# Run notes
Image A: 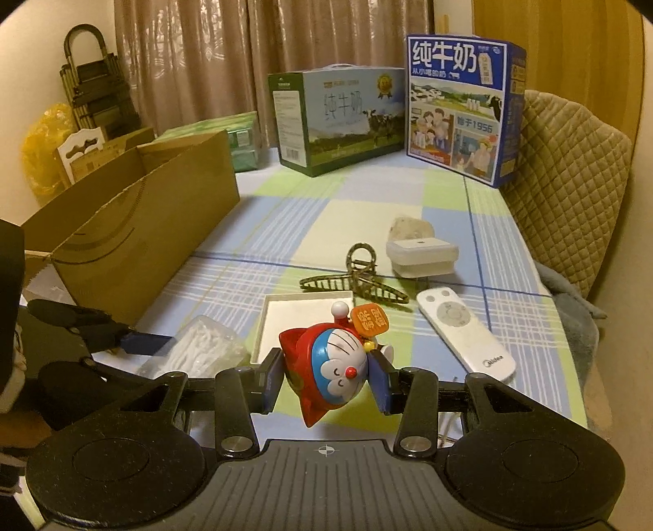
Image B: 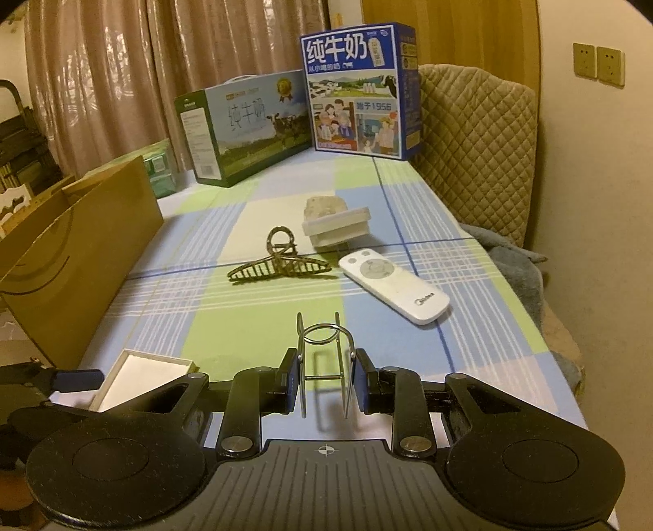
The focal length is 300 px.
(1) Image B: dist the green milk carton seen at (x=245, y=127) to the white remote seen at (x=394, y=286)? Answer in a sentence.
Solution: The segment joining the green milk carton seen at (x=245, y=127) and the white remote seen at (x=394, y=286) has a length of 462 mm.
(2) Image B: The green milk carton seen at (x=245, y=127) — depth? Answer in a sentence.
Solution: The green milk carton seen at (x=245, y=127) sits 529 mm from the camera.
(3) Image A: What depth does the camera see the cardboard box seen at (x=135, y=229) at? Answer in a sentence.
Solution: Measured from the camera, the cardboard box seen at (x=135, y=229) is 276 mm away.
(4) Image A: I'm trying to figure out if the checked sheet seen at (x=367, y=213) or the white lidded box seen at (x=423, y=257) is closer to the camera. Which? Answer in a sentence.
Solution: Of the checked sheet seen at (x=367, y=213) and the white lidded box seen at (x=423, y=257), the lower depth value goes to the white lidded box.
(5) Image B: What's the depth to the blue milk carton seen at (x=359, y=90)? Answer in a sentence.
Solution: The distance from the camera to the blue milk carton seen at (x=359, y=90) comes out to 510 mm.
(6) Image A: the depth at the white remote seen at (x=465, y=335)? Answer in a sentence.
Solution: The white remote seen at (x=465, y=335) sits 238 mm from the camera.
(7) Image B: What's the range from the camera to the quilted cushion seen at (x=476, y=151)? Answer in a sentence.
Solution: The quilted cushion seen at (x=476, y=151) sits 633 mm from the camera.
